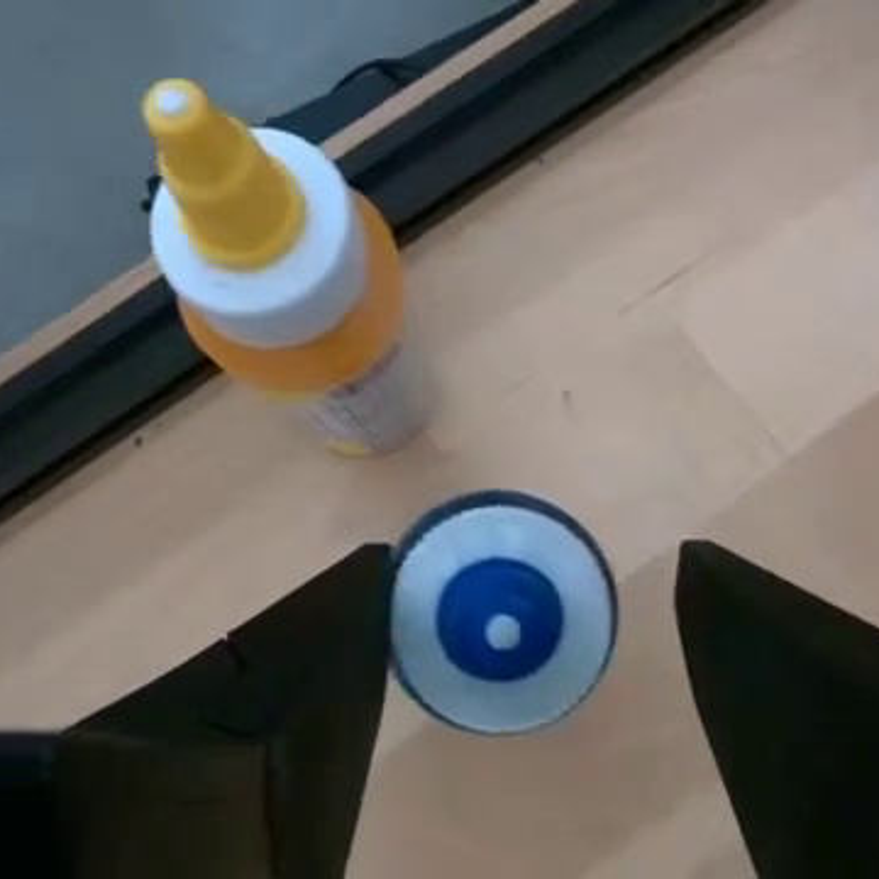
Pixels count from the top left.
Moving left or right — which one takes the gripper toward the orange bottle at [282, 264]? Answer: Left
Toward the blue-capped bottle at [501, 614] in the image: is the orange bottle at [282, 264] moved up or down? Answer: Down
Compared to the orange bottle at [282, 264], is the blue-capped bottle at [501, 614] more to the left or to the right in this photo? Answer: Right
